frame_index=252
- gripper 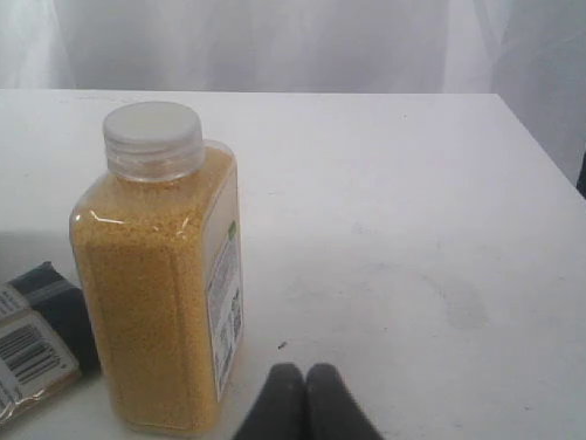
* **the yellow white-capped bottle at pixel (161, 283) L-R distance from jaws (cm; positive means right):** -6
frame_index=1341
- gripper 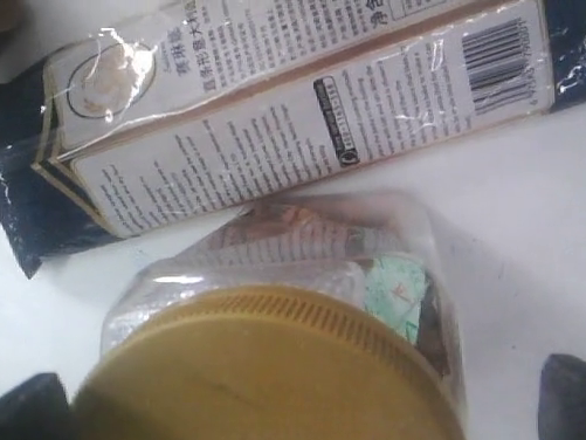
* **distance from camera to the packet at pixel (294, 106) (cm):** 23
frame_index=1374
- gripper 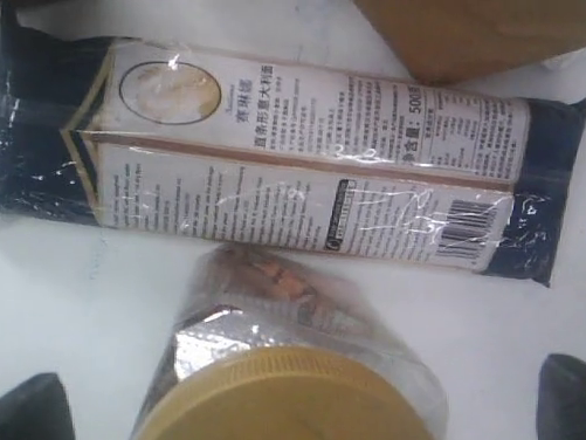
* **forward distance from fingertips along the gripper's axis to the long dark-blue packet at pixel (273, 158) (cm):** 17
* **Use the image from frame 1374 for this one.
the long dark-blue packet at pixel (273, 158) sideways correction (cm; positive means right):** -1
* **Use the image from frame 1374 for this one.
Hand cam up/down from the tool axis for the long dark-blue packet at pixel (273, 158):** up
